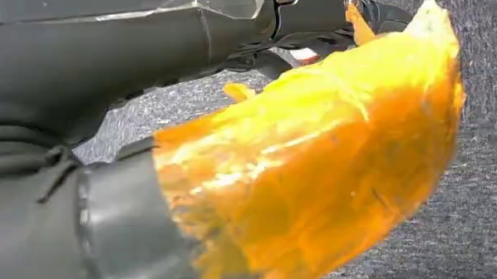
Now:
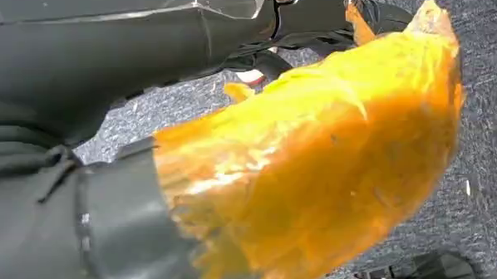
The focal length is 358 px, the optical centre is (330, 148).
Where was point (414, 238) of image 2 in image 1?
[443, 260]
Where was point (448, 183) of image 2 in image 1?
[492, 212]
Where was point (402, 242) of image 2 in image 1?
[430, 261]
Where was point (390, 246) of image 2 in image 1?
[415, 262]
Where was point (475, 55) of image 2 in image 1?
out of view
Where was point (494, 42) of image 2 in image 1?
out of view
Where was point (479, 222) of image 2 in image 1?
out of view
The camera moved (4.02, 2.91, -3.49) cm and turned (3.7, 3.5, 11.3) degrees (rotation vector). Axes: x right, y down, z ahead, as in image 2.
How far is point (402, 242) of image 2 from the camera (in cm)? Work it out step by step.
In image 1: (430, 261)
Lens distortion: small
With the camera's turn undone = (430, 261) rotated by (-3.7, -3.5, -11.3) degrees = (431, 265)
Disparity in x = 431 - 402 = 29 px
Pixels from centre = 431 - 330 = 101 px
Depth = (focal length * move right - pixels from centre * move ahead) / disparity = (358 * 4.02 - 101 * (-3.49)) / 29 = (1439.16 - (-352.49)) / 29 = 1791.65 / 29 = 61.8 cm
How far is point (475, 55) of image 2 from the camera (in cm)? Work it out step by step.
In image 1: out of view, so can't triangulate
Estimated depth ≈ 59.9 cm
